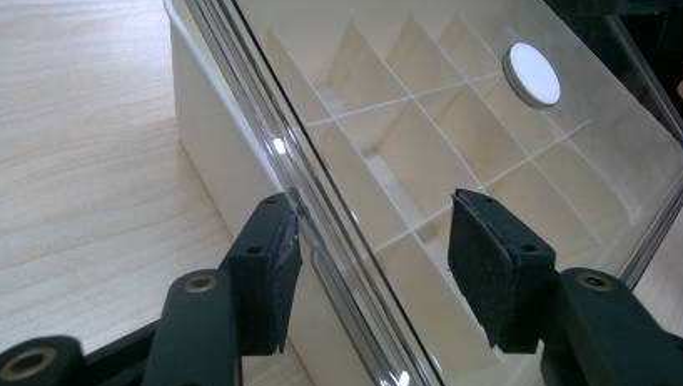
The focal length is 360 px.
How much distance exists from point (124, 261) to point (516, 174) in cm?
22.1

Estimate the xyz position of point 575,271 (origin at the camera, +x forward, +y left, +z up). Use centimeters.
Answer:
(6.9, -4.5, -1.5)

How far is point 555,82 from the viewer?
19.9 cm

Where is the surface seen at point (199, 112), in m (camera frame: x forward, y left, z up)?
(0.140, 0.055, 0.031)

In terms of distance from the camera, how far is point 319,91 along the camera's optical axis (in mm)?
242

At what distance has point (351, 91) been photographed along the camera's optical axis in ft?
0.767

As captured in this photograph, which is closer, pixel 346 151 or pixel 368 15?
pixel 346 151

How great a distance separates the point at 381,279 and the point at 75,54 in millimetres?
212

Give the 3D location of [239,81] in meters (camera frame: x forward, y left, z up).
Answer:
(0.093, 0.026, 0.029)

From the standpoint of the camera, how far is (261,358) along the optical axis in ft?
0.517

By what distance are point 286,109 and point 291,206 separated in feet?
0.080

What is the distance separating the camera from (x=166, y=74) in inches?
8.30

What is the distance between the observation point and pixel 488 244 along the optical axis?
0.078m

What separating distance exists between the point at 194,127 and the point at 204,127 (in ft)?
0.065

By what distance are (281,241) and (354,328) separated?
24 millimetres

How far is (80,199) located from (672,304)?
423mm

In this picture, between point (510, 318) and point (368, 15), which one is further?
point (368, 15)

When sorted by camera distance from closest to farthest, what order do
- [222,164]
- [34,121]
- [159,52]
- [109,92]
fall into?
[222,164] → [34,121] → [109,92] → [159,52]

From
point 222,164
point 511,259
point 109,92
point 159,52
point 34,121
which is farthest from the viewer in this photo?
point 159,52

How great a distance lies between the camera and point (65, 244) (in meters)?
0.150

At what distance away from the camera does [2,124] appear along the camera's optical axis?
0.163 meters

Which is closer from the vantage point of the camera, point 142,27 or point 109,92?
point 109,92

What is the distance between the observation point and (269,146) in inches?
3.52
